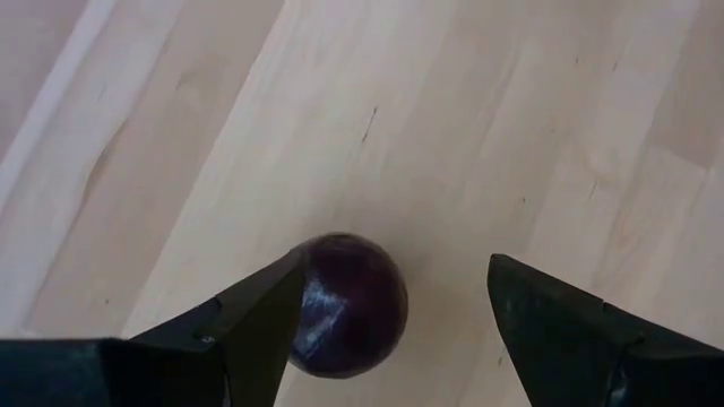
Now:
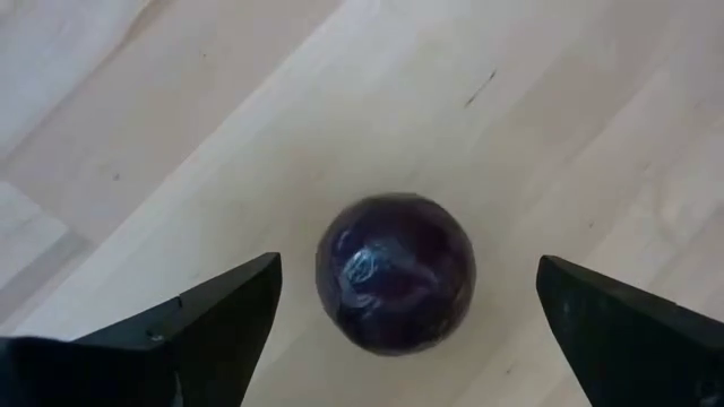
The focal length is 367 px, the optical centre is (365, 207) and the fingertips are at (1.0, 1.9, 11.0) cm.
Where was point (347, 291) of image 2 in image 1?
[300, 332]
